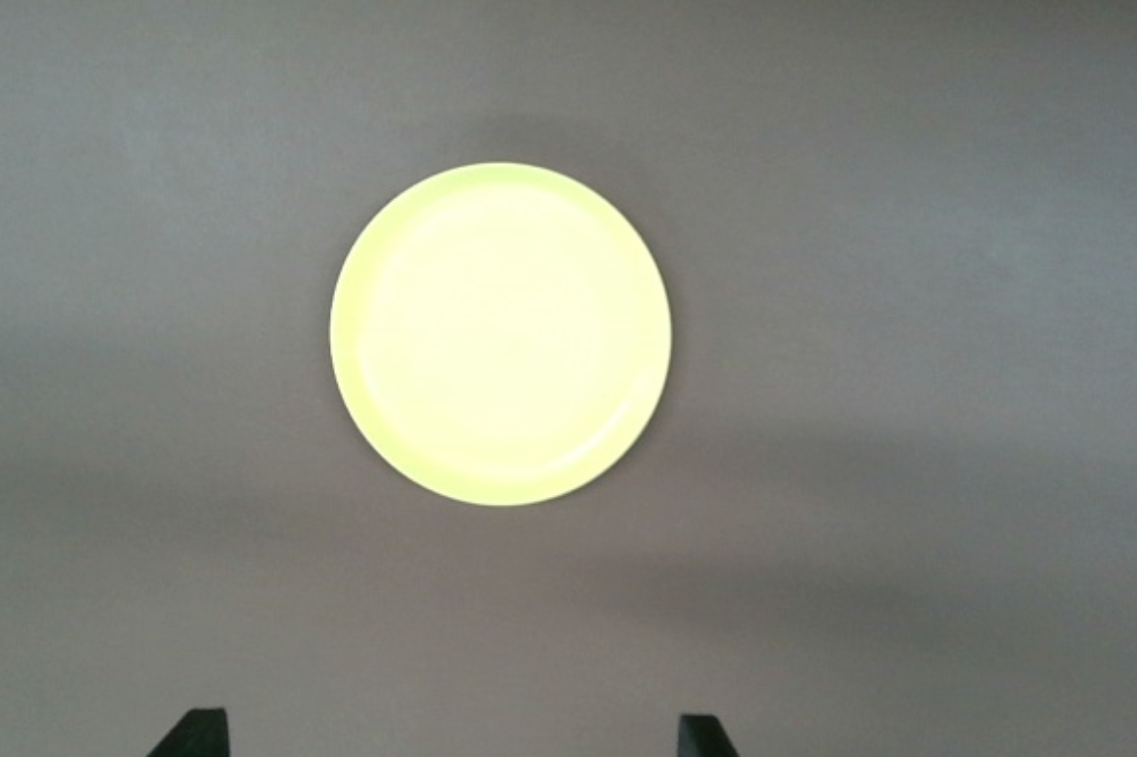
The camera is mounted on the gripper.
Q1. is the yellow plate seen at [502, 337] over 30 centimetres wide
A1. Nope.

